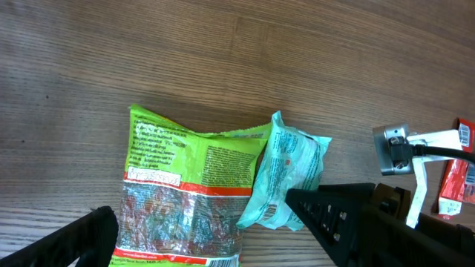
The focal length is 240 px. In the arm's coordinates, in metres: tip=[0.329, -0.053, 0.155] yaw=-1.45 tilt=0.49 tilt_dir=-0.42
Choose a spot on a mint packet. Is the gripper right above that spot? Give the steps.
Mint packet: pixel (292, 170)
Going straight down, the gripper lands at: (198, 164)
Gap right in the picture ≈ 0.097 m
Gap up in the picture ≈ -0.009 m
Picture right, in the arm's axes = (cos(yaw), sin(yaw)) = (cos(-1.45), sin(-1.45)) = (0.121, -0.993)
Picture up, in the arm's axes = (-sin(yaw), cos(yaw)) = (0.993, 0.121)
Move = gap right · picture right + gap up · picture up = 0.097 · (0.121, -0.993) + (-0.009) · (0.993, 0.121) = (0.003, -0.097) m
New position = tip + move = (0.329, -0.053) + (0.003, -0.097) = (0.332, -0.150) m
Distance to move = √(0.003² + (-0.097)²) = 0.097 m
Lined up (within 0.02 m)? 0.097 ≥ 0.02, so no
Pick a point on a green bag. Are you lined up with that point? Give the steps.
Green bag: pixel (185, 185)
Going straight down, the gripper lands at: (198, 164)
Gap right in the picture ≈ -0.012 m
Gap up in the picture ≈ -0.021 m
Picture right, in the arm's axes = (cos(yaw), sin(yaw)) = (cos(-1.45), sin(-1.45)) = (0.121, -0.993)
Picture up, in the arm's axes = (-sin(yaw), cos(yaw)) = (0.993, 0.121)
Move = gap right · picture right + gap up · picture up = -0.012 · (0.121, -0.993) + (-0.021) · (0.993, 0.121) = (-0.022, 0.009) m
New position = tip + move = (0.329, -0.053) + (-0.022, 0.009) = (0.307, -0.044) m
Distance to move = √((-0.022)² + 0.009²) = 0.024 m
Lined up (within 0.02 m)? 0.024 ≥ 0.02, so no
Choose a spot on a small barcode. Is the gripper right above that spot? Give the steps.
Small barcode: pixel (271, 213)
Going straight down, the gripper lands at: (198, 164)
Gap right in the picture ≈ 0.073 m
Gap up in the picture ≈ -0.053 m
Picture right, in the arm's axes = (cos(yaw), sin(yaw)) = (cos(-1.45), sin(-1.45)) = (0.121, -0.993)
Picture up, in the arm's axes = (-sin(yaw), cos(yaw)) = (0.993, 0.121)
Move = gap right · picture right + gap up · picture up = 0.073 · (0.121, -0.993) + (-0.053) · (0.993, 0.121) = (-0.044, -0.079) m
New position = tip + move = (0.329, -0.053) + (-0.044, -0.079) = (0.285, -0.132) m
Distance to move = √((-0.044)² + (-0.079)²) = 0.090 m
Lined up (within 0.02 m)? 0.090 ≥ 0.02, so no
